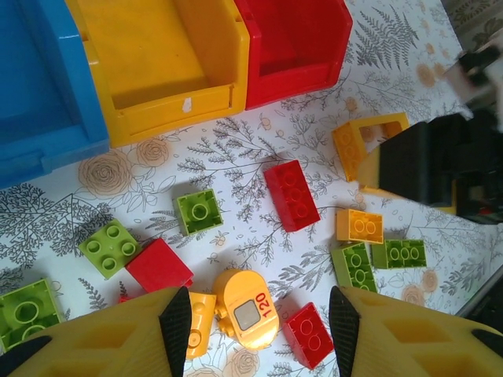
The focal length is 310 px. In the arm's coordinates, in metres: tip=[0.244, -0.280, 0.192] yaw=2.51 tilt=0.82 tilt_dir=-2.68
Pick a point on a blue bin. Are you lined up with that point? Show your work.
Blue bin: pixel (42, 104)
Spot straight below the gripper: (169, 283)
Error right in the image ≈ -0.100 m
Error up in the image ≈ 0.133 m
Image right, in the arm's axes = (cos(yaw), sin(yaw)) = (cos(2.51), sin(2.51)) = (-0.807, 0.590)
Image up, in the arm's axes = (-sin(yaw), cos(yaw)) = (-0.590, -0.807)
Move = error right * image right + error up * image up = -0.100 * (-0.807, 0.590) + 0.133 * (-0.590, -0.807) = (0.002, -0.166) m
New position = tip + move = (0.244, -0.280) + (0.002, -0.166) = (0.246, -0.446) m
Distance to move = sqrt(0.002^2 + (-0.166)^2) = 0.166 m
Lined up (within 0.02 m)? 0.166 >= 0.02, so no
